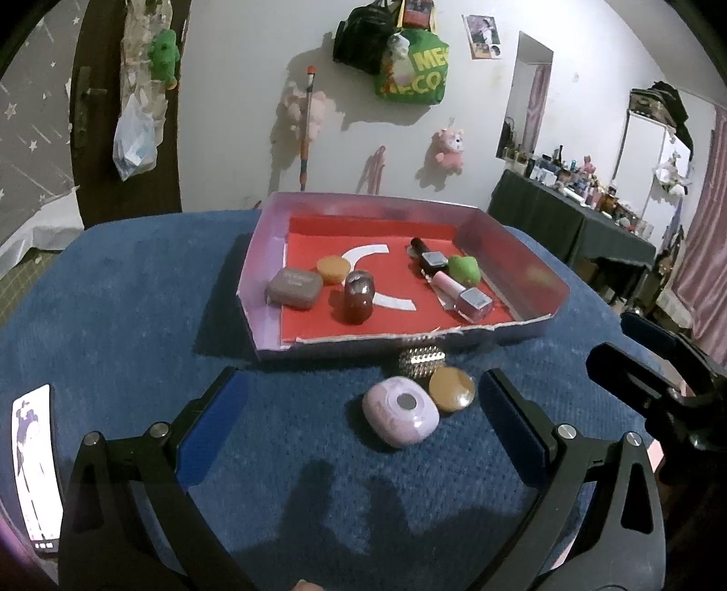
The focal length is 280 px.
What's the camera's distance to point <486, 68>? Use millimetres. 1043 mm
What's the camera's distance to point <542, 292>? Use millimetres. 283 mm
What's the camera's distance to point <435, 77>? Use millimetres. 960 mm
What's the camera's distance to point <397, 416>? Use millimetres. 164 mm
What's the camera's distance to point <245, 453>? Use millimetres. 147 mm
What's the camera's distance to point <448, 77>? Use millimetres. 1081 mm
